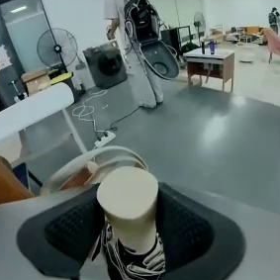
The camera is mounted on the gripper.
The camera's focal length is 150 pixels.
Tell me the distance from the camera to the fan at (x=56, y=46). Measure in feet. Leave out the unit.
8
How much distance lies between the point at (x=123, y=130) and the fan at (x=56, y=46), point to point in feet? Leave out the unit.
8
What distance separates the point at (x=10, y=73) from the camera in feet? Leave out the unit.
7
